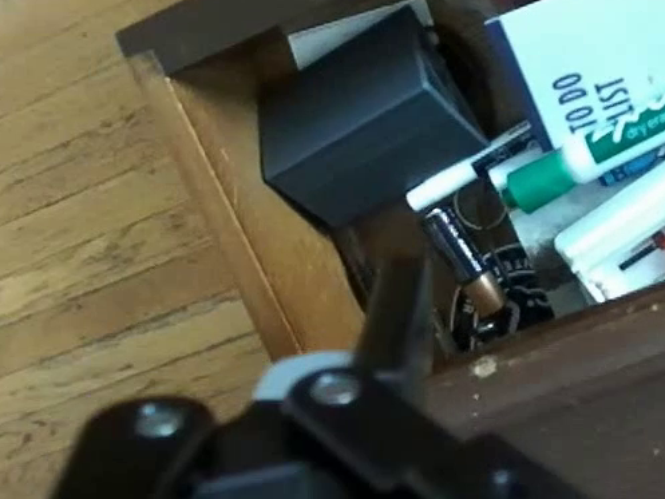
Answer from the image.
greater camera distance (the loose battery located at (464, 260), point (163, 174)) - Point (163, 174).
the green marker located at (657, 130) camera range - 13.5 inches.
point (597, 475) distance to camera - 11.9 inches.
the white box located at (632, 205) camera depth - 13.6 inches.
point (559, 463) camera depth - 12.0 inches.
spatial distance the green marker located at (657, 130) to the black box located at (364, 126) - 4.2 inches.
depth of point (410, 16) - 14.3 inches.
